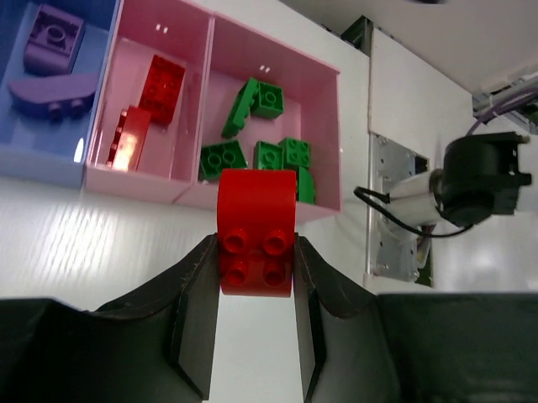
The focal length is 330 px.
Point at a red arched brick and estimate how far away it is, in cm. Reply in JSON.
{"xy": [255, 231], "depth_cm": 13.5}
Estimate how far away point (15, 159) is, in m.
0.215
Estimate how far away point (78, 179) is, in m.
0.249
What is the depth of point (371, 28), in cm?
53.5
